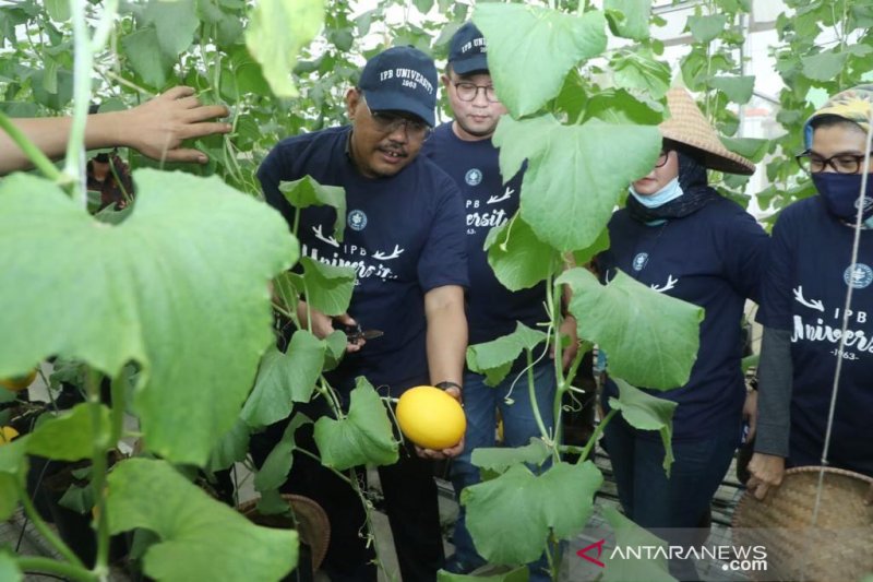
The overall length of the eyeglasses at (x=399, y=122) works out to 0.5 feet.
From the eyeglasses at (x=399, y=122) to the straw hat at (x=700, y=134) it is 2.2 feet.
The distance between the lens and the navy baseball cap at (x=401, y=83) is 6.9 feet.
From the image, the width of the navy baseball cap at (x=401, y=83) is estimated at 0.6 feet.
